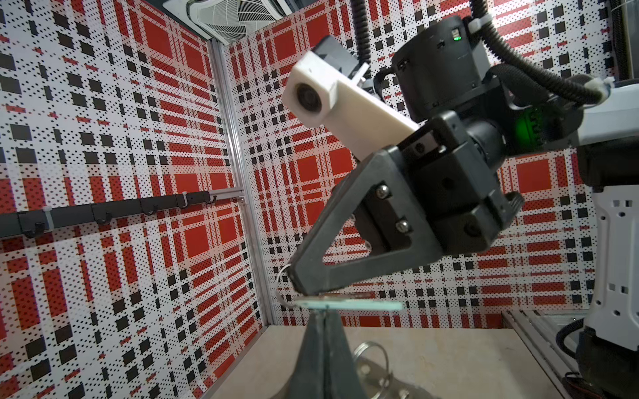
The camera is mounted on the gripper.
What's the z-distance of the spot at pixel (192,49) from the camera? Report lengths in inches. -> ~27.2 in
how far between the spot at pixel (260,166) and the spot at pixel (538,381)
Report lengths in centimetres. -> ~84.0 cm
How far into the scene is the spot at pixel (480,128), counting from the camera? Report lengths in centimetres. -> ~17.2 cm
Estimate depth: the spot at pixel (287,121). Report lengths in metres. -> ~0.742 m
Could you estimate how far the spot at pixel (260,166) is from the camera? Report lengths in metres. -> ~0.791 m
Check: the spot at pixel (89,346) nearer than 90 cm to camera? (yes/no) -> yes
